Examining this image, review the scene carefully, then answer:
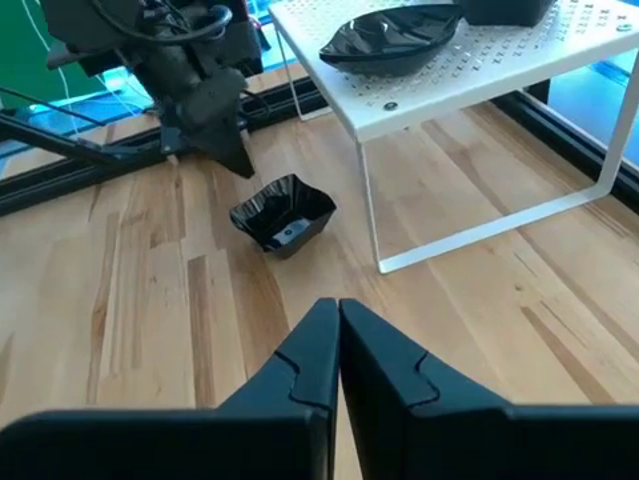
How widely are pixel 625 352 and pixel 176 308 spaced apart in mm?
367

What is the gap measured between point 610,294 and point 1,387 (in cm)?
53.1

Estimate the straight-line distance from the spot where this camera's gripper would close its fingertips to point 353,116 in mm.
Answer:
215

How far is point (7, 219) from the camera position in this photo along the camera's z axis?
23.25 inches

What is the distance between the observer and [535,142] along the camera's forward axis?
481 millimetres

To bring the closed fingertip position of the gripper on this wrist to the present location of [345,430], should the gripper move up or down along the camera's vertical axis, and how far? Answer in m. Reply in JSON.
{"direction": "down", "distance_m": 0.116}

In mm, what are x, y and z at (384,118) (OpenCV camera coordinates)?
(43, -81, 289)

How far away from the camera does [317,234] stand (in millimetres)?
444

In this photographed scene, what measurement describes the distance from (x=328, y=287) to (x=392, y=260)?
0.209ft

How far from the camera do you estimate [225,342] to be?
37.5cm

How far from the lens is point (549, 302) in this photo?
34.3 centimetres

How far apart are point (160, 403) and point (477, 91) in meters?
0.337

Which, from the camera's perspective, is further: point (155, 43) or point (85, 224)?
point (85, 224)

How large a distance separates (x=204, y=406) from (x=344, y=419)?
0.368 feet

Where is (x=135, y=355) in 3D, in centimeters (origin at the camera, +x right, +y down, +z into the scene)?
(-16.8, 10.5, 38.4)

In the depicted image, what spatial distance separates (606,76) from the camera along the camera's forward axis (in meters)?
2.012

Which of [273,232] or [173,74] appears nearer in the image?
[173,74]

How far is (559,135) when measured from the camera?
45.7cm

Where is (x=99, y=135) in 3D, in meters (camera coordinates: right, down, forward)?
(-0.371, -0.176, 0.706)

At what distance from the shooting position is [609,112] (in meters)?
1.828

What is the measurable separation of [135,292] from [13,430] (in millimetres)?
441

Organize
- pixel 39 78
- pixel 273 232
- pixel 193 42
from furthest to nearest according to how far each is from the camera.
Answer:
pixel 39 78
pixel 273 232
pixel 193 42

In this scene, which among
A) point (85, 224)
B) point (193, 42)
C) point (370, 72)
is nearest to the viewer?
point (370, 72)

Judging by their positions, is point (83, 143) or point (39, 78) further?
point (39, 78)

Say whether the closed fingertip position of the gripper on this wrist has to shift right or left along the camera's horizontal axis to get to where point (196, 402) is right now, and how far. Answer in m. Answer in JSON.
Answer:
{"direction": "left", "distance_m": 0.105}

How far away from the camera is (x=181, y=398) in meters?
0.345

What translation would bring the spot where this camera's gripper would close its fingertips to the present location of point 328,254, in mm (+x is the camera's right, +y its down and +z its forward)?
(3, -5, 316)
